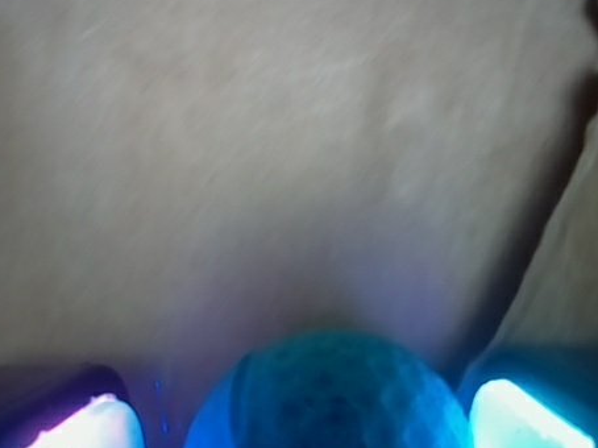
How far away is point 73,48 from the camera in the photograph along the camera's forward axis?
0.066 metres

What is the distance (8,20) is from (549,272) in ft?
0.319

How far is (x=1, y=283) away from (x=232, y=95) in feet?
0.163

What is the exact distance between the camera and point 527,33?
0.069 metres

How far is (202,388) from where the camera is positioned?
73mm

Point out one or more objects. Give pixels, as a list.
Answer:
- blue ball (332, 443)

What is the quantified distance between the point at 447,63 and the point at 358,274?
0.036m

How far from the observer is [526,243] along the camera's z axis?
73 millimetres

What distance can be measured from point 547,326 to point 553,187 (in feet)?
0.077

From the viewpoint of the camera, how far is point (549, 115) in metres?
0.071

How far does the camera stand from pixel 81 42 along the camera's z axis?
66mm

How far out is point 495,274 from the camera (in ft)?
0.240

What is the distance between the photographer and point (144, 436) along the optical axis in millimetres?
73

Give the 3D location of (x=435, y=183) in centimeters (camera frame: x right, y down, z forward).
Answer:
(2.2, -0.7, 7.1)

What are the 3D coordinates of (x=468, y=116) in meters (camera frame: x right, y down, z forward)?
(0.027, -0.017, 0.070)
